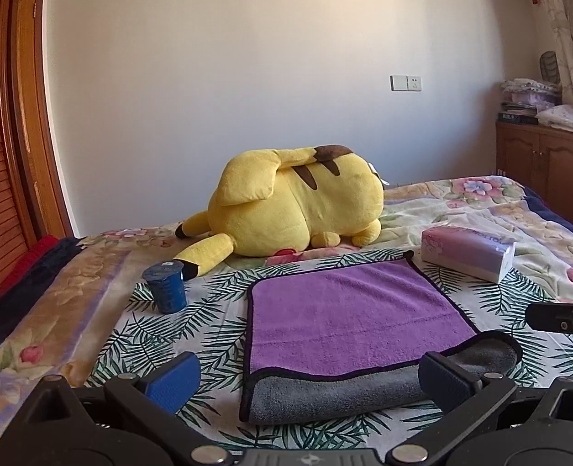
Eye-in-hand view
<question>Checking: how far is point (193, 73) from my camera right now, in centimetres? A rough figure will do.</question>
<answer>Approx. 151 cm</answer>
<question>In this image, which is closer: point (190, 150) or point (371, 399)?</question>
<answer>Point (371, 399)</answer>
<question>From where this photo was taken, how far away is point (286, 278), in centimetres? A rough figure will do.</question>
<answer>Approx. 55 cm</answer>
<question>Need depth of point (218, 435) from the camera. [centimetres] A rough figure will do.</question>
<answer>Approx. 27 cm</answer>
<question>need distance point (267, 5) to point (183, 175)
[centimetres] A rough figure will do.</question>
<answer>Approx. 97 cm</answer>
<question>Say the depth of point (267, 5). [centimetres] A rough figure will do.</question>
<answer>Approx. 142 cm</answer>
